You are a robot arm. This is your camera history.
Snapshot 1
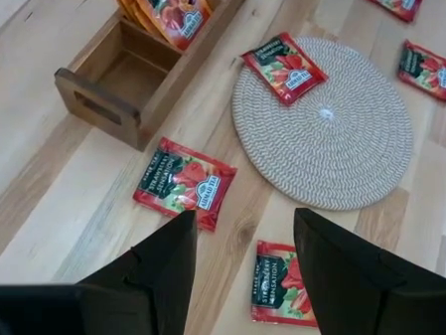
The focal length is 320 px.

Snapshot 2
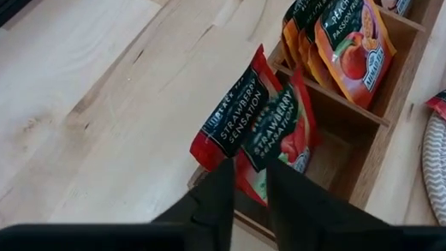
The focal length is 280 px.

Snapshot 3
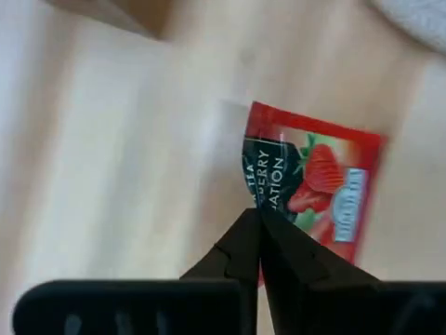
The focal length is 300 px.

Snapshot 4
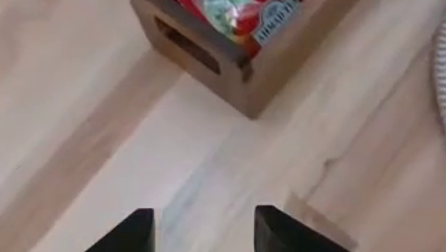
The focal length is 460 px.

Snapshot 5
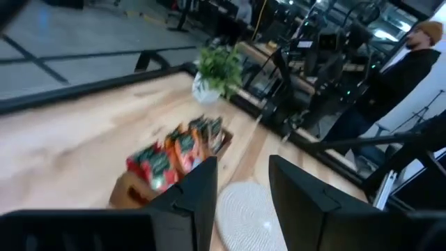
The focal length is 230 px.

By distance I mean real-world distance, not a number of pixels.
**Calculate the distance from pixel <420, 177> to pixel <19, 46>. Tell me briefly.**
Estimated: 3.406 m.

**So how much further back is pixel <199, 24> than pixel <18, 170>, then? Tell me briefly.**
That's about 4.105 m.

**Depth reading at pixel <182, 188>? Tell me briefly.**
Looks like 0.072 m.

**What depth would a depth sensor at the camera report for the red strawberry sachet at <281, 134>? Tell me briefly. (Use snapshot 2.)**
Somewhere near 0.135 m.

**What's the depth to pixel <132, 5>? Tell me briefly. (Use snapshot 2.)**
Depth: 0.231 m.

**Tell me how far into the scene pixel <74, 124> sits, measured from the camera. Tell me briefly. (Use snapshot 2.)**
That's 0.191 m.

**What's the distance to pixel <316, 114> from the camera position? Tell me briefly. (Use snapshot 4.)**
It's about 0.253 m away.

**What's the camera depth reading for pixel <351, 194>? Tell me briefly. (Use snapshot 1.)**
Maybe 0.315 m.

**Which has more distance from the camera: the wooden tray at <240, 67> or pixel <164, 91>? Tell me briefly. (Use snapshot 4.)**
Pixel <164, 91> lies farther out.

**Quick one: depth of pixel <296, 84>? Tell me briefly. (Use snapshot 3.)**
Close to 0.142 m.

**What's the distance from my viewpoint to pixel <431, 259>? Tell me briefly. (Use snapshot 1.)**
Looks like 0.315 m.

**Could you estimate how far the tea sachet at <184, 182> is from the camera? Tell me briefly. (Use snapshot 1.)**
Its depth is about 0.286 m.

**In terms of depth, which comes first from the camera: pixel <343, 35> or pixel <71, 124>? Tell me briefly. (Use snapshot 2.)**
pixel <343, 35>

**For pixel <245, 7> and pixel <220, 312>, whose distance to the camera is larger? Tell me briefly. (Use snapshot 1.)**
My answer is pixel <245, 7>.

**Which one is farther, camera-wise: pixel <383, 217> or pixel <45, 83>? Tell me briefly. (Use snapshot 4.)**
It would be pixel <45, 83>.

